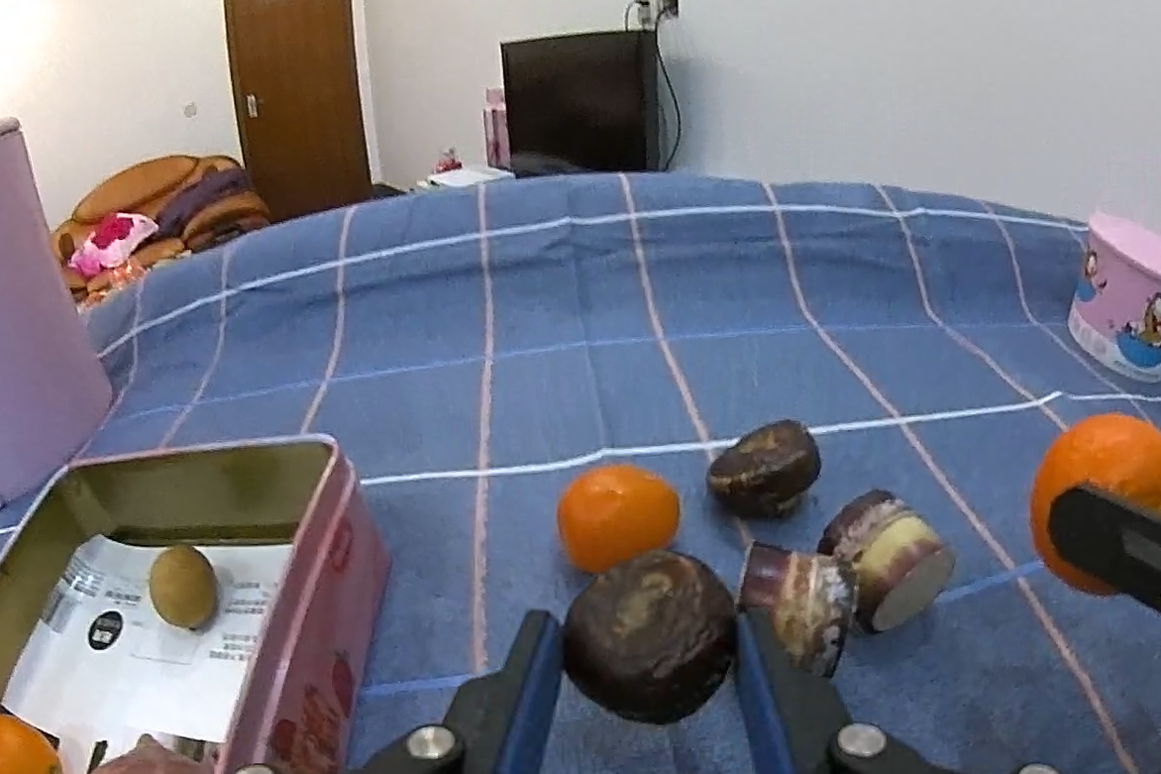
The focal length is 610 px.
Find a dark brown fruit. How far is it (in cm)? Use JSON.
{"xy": [650, 634], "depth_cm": 11.6}
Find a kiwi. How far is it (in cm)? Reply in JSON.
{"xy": [181, 581], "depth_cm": 15.3}
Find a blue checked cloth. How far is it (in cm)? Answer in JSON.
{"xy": [484, 343], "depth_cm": 30.2}
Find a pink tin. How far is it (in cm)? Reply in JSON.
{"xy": [1139, 289], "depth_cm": 26.6}
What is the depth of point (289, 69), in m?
2.781
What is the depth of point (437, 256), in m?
0.320
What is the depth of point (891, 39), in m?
0.899
